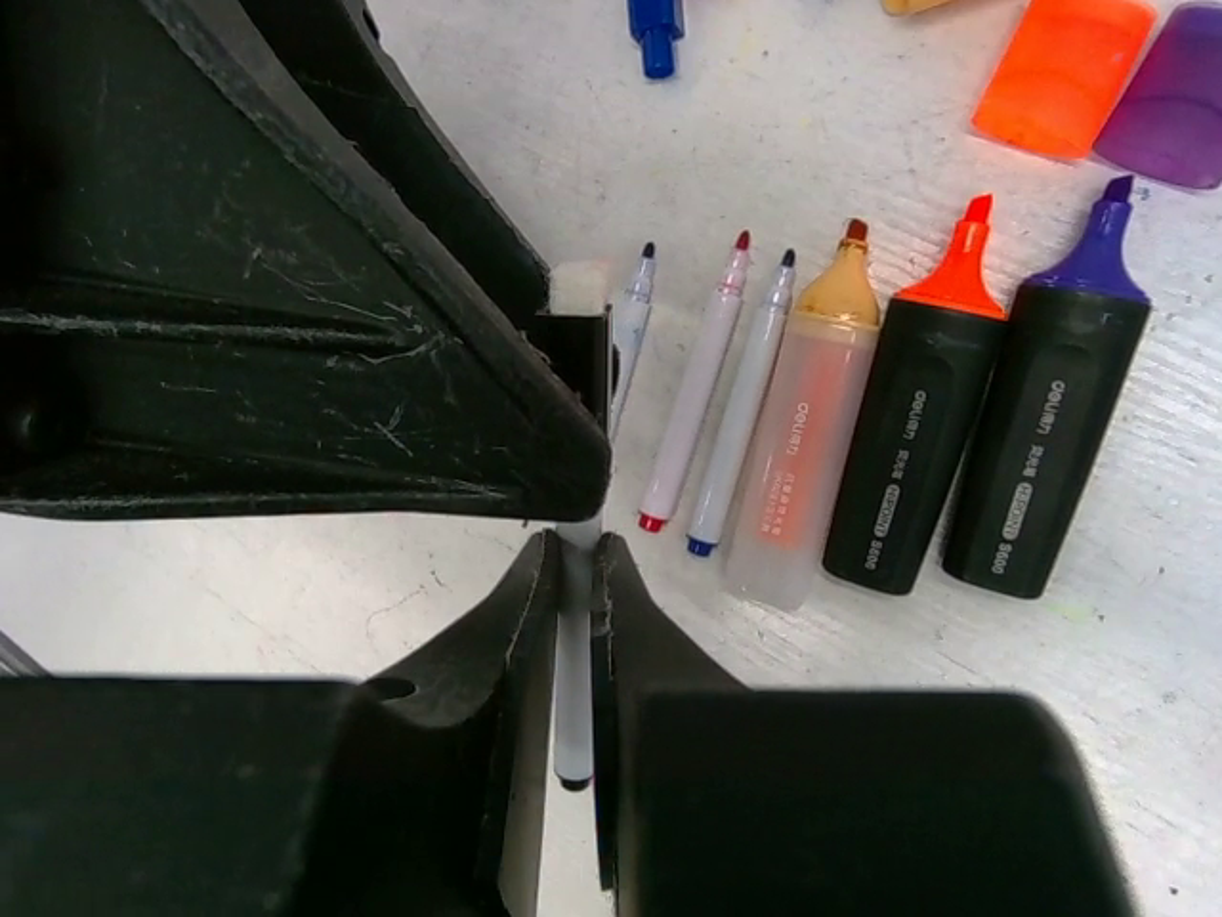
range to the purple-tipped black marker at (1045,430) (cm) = 17.3
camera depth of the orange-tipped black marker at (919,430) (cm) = 18.3
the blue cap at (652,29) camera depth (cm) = 20.2
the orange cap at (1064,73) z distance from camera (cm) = 16.4
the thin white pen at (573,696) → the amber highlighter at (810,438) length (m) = 0.090
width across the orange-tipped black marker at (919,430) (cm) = 2.7
